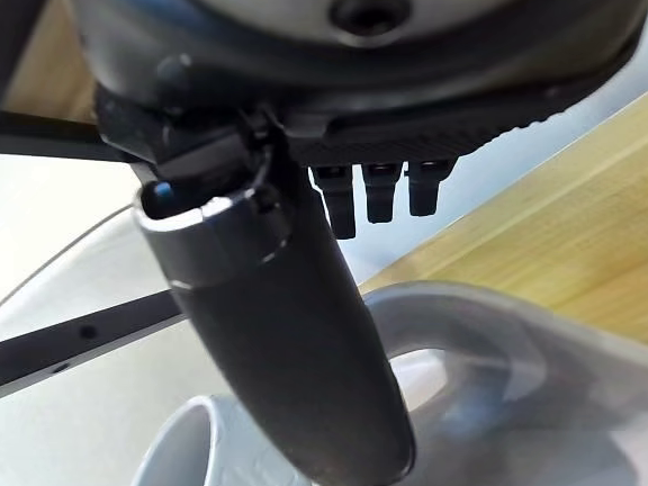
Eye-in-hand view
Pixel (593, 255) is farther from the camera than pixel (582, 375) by 6.3 cm.
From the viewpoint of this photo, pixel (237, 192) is 5.5 cm away.
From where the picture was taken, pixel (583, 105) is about 21.1 cm away.
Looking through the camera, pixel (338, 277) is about 6.9 cm away.
